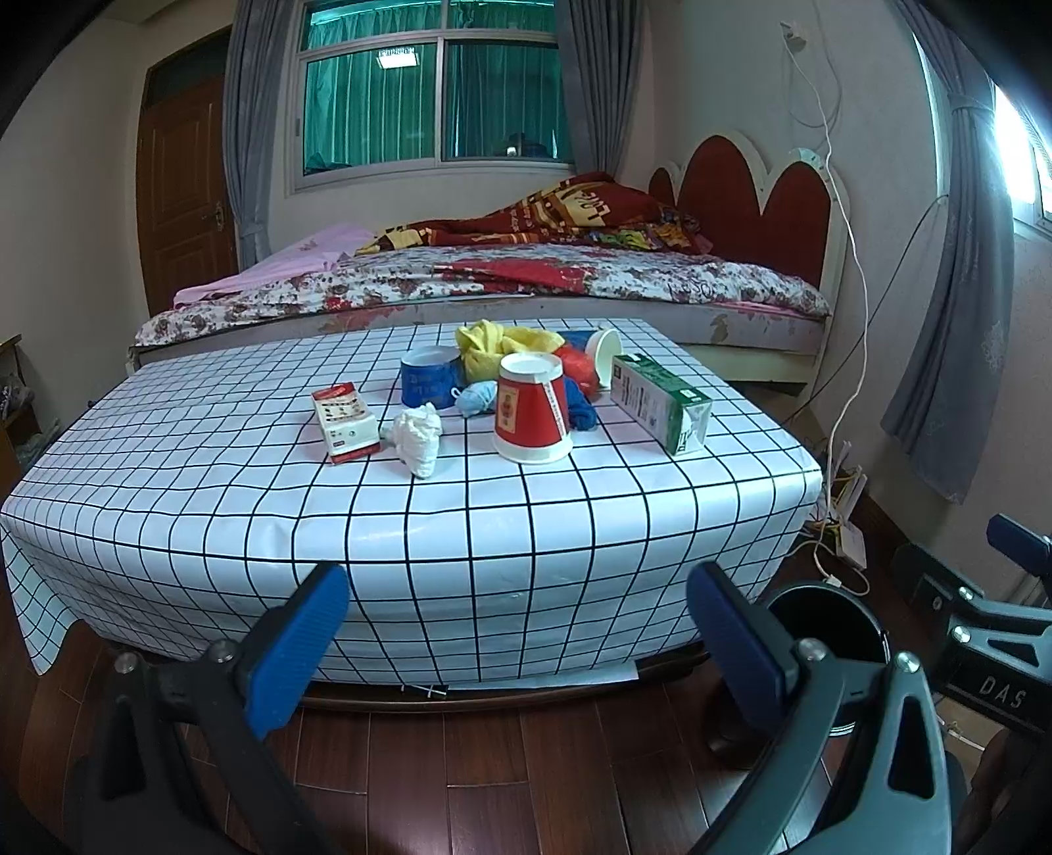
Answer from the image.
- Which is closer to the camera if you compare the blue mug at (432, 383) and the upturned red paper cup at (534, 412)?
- the upturned red paper cup
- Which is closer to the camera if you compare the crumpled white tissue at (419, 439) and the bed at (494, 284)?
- the crumpled white tissue
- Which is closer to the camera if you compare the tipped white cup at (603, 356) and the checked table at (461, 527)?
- the checked table
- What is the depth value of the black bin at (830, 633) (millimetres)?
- 418 mm
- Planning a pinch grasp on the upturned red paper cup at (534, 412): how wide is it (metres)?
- 0.061 m
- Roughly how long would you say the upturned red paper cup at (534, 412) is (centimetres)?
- 9.6 cm
